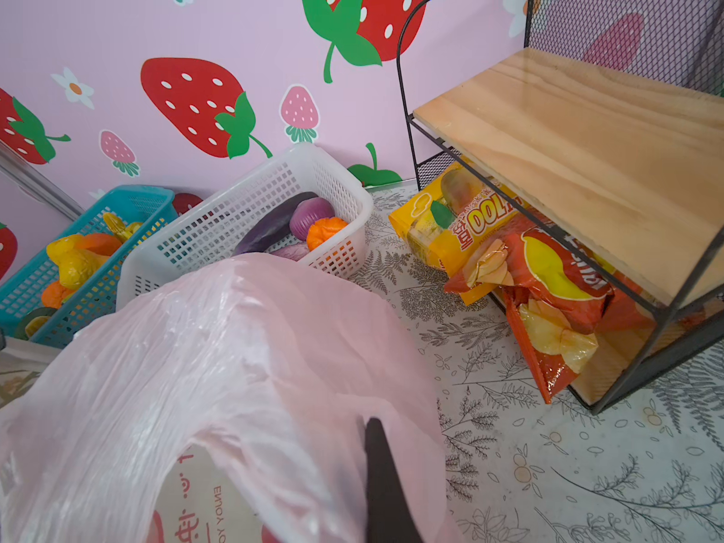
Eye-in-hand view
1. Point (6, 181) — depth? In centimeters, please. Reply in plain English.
The estimated depth of point (6, 181) from the camera is 65.3 cm.
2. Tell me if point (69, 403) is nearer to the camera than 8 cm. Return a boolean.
False
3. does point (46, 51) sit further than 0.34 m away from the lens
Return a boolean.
True
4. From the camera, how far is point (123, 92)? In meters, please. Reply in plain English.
From where the picture was taken, point (123, 92) is about 0.524 m away.
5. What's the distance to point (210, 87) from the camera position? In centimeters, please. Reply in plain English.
Point (210, 87) appears at a camera distance of 49.8 cm.
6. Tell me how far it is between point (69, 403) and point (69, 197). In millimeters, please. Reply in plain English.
The distance separating point (69, 403) and point (69, 197) is roughly 805 mm.
